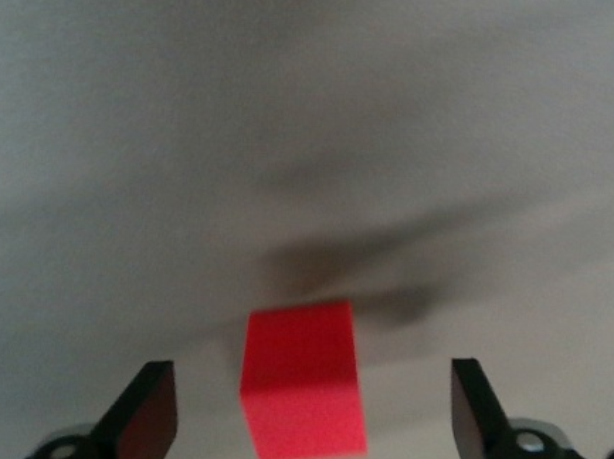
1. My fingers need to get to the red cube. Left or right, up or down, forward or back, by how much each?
left by 4 mm, down by 4 mm, back by 6 mm
